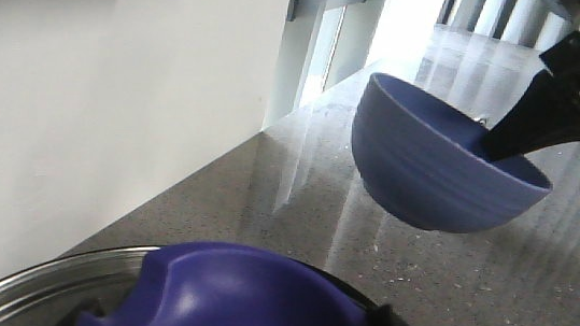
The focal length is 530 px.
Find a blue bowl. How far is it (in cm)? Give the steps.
Position in the image: (423, 168)
Edges: (354, 120), (515, 216)
Apparent size = sqrt((515 - 354)**2 + (216 - 120)**2) = 187 px
True size ~ 12.1 cm
Depth = focal length * true size / apparent size = 530 * 12.1 / 187 = 34.3 cm
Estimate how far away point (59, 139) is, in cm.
44.9
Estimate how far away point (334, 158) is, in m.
0.825
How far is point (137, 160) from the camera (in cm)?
57.0
